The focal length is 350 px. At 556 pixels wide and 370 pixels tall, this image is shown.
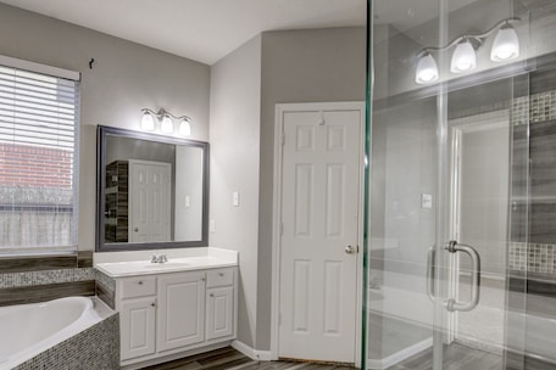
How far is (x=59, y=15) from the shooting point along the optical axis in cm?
263

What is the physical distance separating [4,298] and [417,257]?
2712 mm

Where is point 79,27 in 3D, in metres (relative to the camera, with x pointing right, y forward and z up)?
(-1.63, 2.79, 1.29)

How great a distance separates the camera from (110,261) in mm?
2780

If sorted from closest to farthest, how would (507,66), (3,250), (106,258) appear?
1. (507,66)
2. (3,250)
3. (106,258)

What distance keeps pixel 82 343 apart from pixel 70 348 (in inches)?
3.9

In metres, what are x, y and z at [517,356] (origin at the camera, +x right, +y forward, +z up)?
(0.99, 1.49, -0.72)

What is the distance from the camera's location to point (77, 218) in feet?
8.72

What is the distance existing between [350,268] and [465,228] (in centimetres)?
146

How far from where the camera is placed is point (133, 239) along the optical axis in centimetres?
293

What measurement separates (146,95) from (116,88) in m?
0.27

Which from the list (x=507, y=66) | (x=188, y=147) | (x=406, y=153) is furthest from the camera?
(x=188, y=147)

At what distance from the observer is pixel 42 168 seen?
2540 mm

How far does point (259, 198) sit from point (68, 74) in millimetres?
1828

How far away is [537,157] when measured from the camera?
152 centimetres

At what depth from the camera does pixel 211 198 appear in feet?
11.2

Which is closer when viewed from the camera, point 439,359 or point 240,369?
point 439,359

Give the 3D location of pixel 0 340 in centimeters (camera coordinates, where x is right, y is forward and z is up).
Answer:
(-187, 209, -105)

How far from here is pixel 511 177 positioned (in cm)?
155

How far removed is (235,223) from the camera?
10.2 feet

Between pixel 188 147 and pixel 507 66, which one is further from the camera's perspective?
pixel 188 147

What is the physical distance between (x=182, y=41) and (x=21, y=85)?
4.40 feet
